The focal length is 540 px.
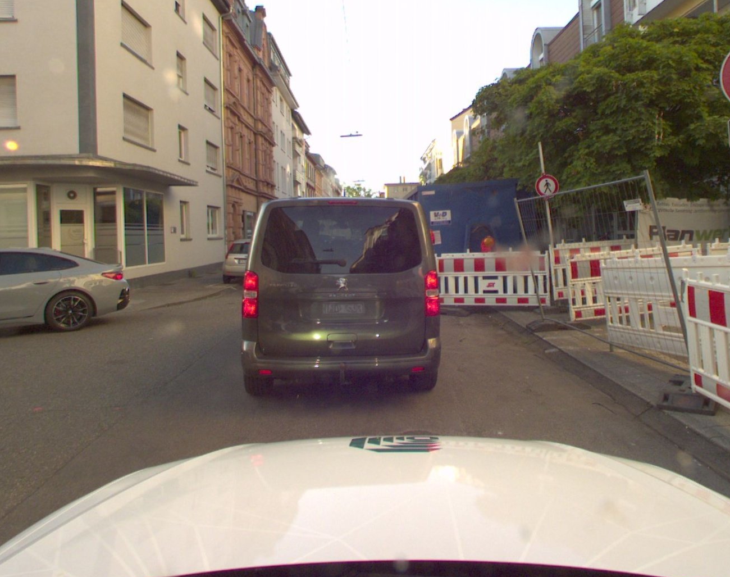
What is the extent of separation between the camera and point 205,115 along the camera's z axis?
911 inches

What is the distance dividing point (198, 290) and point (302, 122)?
1561 inches

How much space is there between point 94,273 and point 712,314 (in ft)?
30.6

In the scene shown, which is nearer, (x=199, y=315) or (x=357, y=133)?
(x=199, y=315)

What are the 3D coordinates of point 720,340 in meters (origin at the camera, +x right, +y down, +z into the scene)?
(2.66, 0.38, 4.02)

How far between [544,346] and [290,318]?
13.0ft

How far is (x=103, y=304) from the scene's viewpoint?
9836 millimetres

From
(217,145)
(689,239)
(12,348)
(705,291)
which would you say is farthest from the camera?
(217,145)

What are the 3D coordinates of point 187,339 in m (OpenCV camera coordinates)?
(-2.58, 0.70, 8.24)

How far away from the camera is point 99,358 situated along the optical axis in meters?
7.22

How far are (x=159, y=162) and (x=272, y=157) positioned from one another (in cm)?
1933

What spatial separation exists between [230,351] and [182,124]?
15.6 meters

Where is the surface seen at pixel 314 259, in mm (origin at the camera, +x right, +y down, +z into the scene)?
(-447, -270, 4896)

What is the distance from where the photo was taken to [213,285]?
17270 mm

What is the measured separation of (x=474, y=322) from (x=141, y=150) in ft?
40.8

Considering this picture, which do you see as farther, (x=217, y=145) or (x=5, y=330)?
(x=217, y=145)

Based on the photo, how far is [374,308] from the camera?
193 inches

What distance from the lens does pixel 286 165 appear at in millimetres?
44871

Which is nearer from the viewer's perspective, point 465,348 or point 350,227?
point 350,227

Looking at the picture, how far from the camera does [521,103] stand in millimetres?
10161

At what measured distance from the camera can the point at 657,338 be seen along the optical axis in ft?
18.8

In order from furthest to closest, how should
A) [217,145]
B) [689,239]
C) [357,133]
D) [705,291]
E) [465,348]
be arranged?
[357,133] > [217,145] > [689,239] > [465,348] > [705,291]

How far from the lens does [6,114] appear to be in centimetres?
1383
